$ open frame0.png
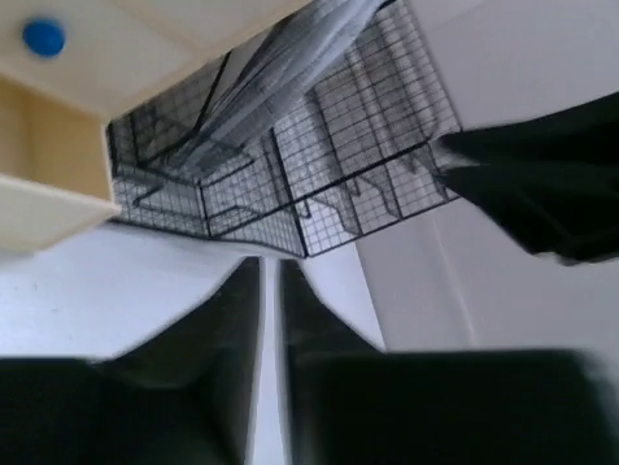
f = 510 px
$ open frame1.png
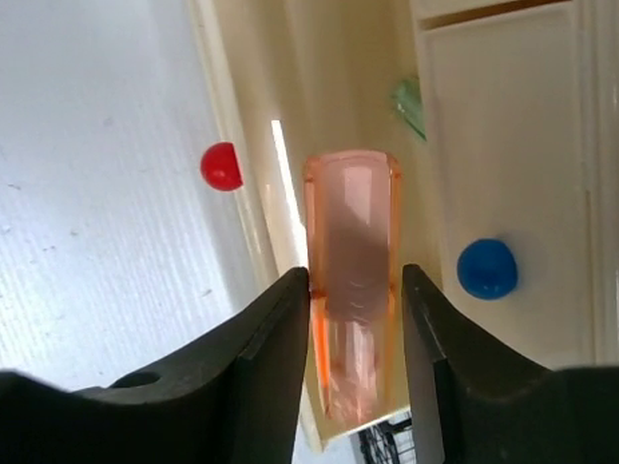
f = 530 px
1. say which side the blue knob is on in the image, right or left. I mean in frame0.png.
Left.
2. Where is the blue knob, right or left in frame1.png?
Right.
